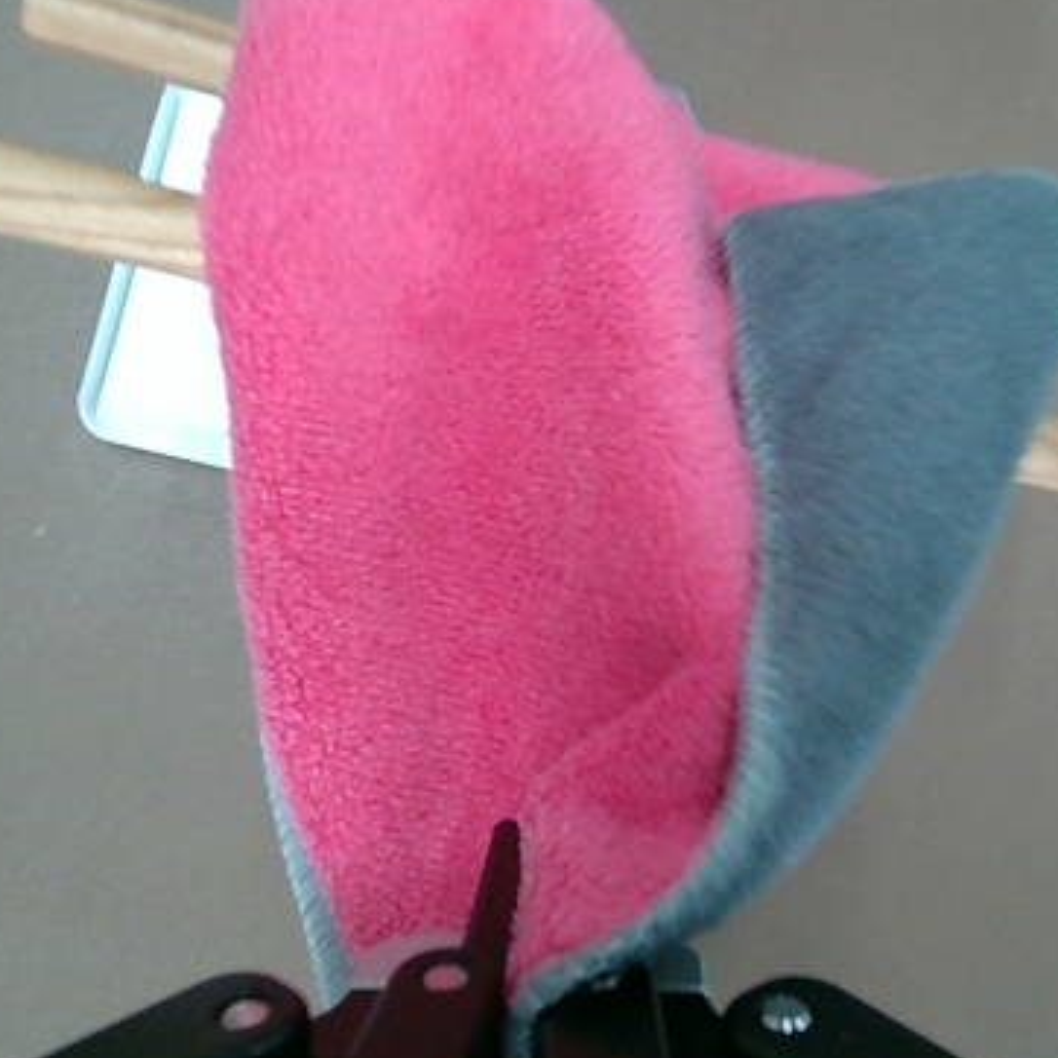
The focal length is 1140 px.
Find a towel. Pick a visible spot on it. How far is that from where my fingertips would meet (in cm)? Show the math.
Where the fingertips would meet: at (548, 888), depth ≈ 16.4 cm
Towel: at (463, 422), depth ≈ 16.6 cm
Ahead = object depth - fingertip depth = 16.6 - 16.4 = 0.2 cm
Right of the fingertips ≈ -1.3 cm
Down from the fingertips ≈ -6.8 cm
Straight-line distance = √(ahead² + right² + down²) = √(0.2² + (-1.3)² + (-6.8)²) = 6.9 cm
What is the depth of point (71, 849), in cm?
29.6
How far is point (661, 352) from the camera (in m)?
0.159
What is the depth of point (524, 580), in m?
0.161
